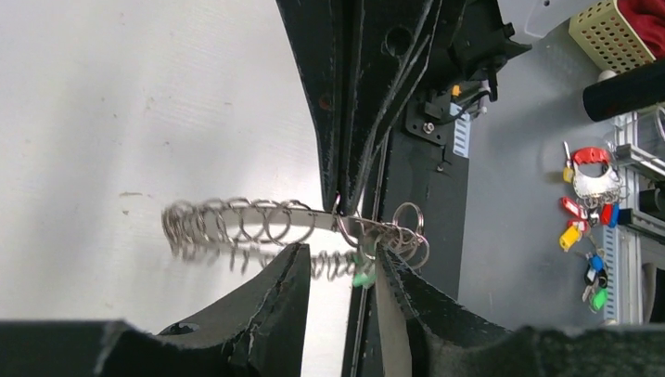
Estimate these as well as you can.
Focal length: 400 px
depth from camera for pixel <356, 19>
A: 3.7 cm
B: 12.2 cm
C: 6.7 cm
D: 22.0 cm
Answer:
B
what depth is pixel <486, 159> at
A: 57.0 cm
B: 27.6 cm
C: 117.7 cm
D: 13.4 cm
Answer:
A
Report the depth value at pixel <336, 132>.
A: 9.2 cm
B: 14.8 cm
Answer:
B
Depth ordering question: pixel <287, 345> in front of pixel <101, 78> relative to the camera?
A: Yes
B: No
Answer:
A
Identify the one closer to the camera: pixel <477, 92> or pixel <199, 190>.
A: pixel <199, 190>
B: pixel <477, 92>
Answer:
A
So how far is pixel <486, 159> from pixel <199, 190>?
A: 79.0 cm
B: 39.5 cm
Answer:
B
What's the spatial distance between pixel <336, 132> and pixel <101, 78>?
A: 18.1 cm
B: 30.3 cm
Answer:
B
